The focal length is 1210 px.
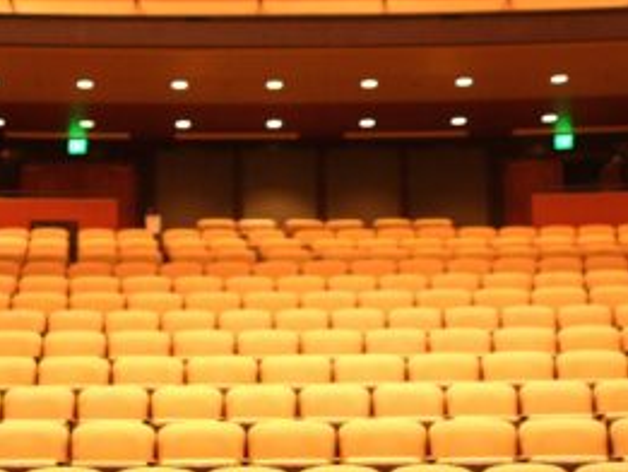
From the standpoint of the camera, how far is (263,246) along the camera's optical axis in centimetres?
1006

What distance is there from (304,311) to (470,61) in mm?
4265

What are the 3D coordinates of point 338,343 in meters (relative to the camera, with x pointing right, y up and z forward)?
(0.14, -0.60, 6.93)

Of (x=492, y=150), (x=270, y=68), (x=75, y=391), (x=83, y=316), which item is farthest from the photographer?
(x=492, y=150)

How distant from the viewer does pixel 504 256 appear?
936cm

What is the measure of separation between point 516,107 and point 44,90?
187 inches

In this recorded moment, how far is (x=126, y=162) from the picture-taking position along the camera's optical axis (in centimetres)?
1386

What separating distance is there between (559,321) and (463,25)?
12.7 ft

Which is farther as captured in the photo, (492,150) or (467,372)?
(492,150)

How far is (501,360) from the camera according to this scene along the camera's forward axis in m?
6.39

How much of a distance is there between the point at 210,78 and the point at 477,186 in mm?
4004

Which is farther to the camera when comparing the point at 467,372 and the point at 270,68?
the point at 270,68

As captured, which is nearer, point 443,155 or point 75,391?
point 75,391

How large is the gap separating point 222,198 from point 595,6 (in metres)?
5.13

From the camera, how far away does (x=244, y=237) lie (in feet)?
33.9

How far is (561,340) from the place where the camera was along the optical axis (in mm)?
6850

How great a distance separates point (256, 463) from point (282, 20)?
591 centimetres

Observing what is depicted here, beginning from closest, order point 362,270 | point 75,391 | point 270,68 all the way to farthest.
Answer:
point 75,391 < point 362,270 < point 270,68

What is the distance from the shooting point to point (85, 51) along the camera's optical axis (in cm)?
1047

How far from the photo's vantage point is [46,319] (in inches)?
292

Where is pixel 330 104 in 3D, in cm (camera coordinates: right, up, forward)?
(17, 134, 1223)

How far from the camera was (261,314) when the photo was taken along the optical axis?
7.44 metres

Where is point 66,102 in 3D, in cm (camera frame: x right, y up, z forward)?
(-248, 134, 1200)
